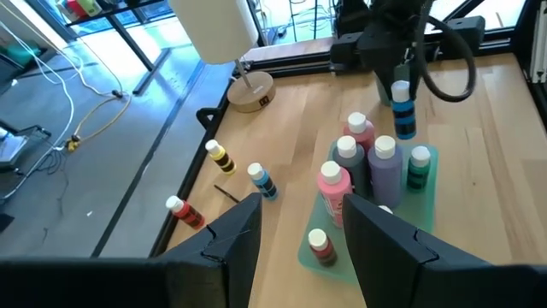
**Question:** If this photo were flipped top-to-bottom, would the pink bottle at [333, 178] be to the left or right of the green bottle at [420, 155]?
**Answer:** left

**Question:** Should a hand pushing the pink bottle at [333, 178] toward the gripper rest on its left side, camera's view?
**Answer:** no

